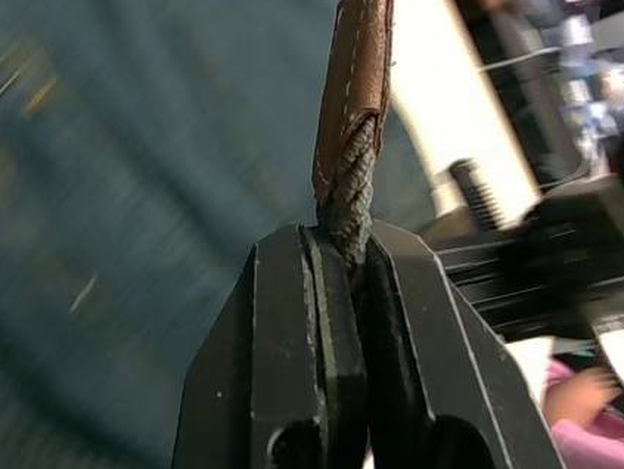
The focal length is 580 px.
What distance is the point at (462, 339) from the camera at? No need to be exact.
roughly 7 cm

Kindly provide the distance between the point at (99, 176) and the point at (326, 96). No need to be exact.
roughly 11 cm

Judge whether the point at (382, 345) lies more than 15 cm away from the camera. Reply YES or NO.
NO

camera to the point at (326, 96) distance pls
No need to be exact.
roughly 9 cm

